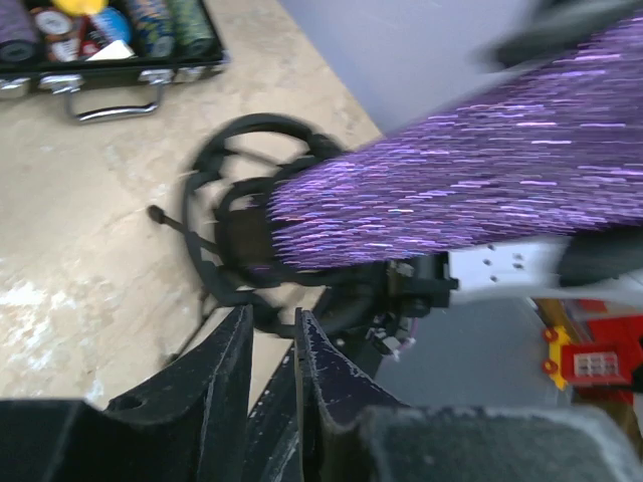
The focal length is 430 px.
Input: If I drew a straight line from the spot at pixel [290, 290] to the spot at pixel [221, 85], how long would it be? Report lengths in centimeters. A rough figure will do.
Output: Looks like 27 cm.
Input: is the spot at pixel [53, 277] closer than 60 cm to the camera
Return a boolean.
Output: True
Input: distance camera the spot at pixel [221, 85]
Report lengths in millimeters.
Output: About 538 mm.
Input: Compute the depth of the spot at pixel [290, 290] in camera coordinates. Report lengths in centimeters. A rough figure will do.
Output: 53 cm from the camera.
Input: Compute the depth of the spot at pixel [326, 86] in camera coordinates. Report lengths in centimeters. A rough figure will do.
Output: Maybe 67 cm.
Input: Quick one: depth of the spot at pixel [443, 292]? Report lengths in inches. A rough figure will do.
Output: The camera is 18 in from the spot at pixel [443, 292].
